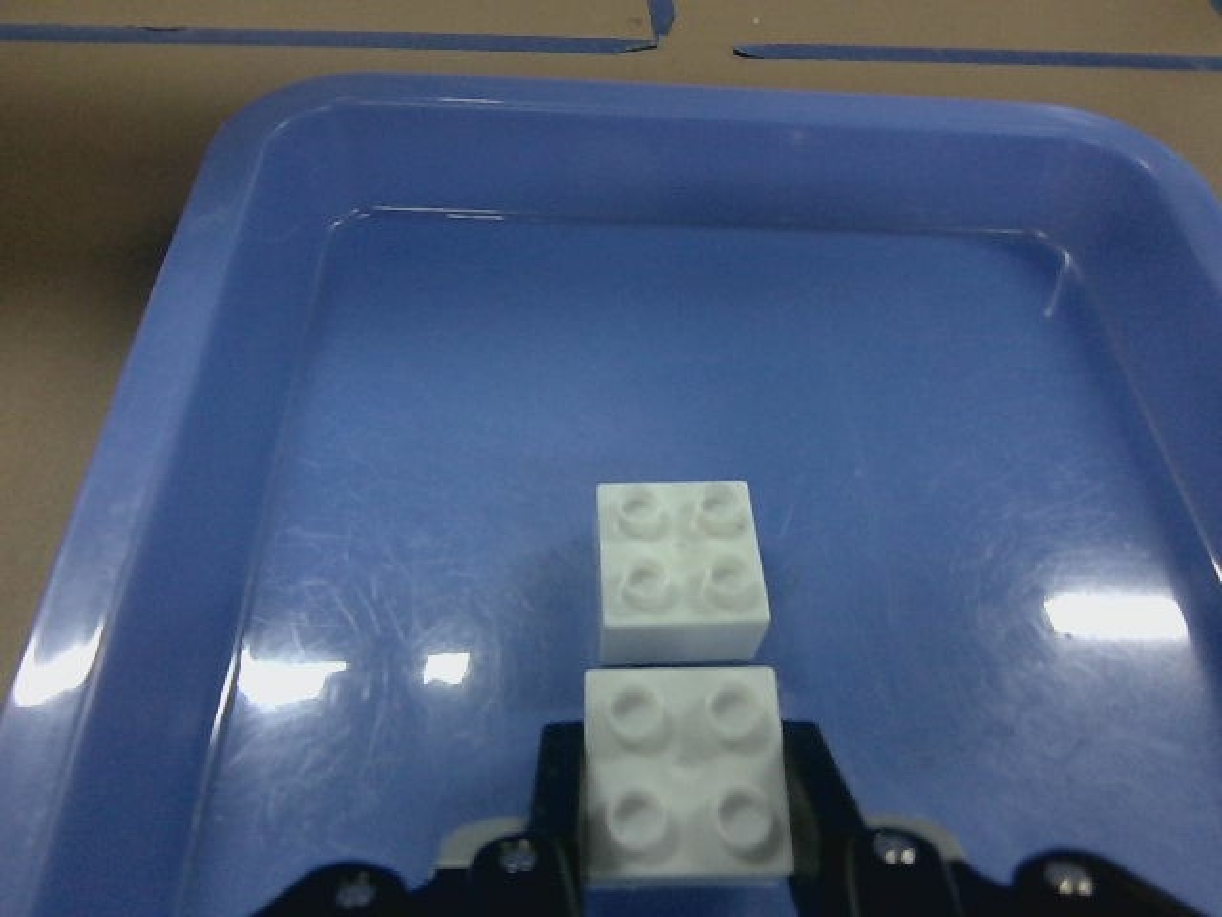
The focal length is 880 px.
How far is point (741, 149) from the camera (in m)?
0.248
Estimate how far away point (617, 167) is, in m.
0.250
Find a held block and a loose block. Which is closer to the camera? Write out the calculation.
Held block: at (684, 772), depth ~ 13.9 cm
Loose block: at (680, 558), depth ~ 17.5 cm
Depths: 13.9 < 17.5
Answer: held block
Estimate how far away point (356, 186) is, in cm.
24.9
